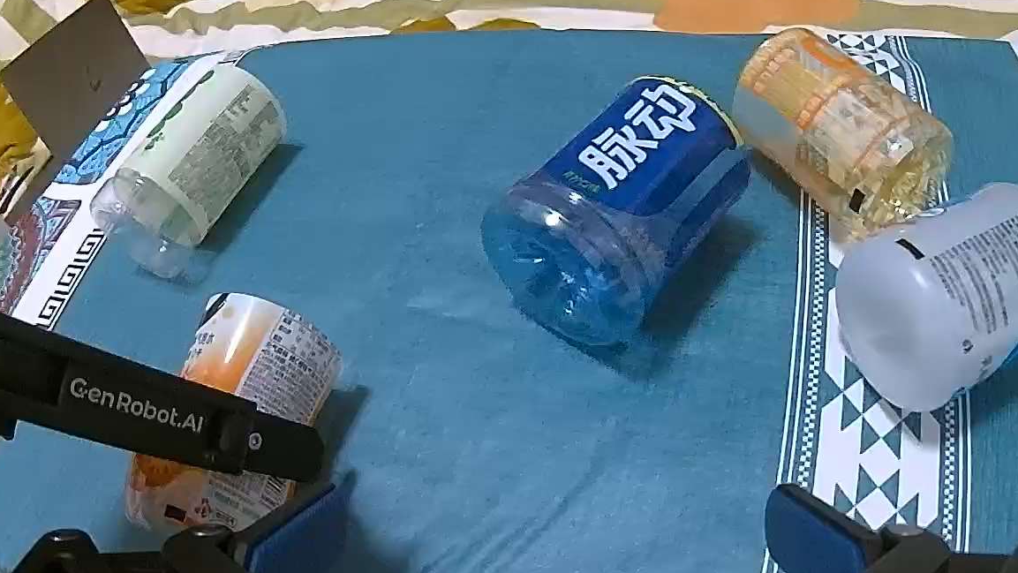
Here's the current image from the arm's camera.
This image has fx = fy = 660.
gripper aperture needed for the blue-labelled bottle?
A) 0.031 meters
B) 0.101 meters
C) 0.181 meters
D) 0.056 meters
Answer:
D) 0.056 meters
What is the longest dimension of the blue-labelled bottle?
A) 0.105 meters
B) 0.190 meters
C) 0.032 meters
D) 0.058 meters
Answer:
A) 0.105 meters
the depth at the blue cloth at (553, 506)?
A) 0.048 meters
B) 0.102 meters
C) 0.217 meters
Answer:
C) 0.217 meters
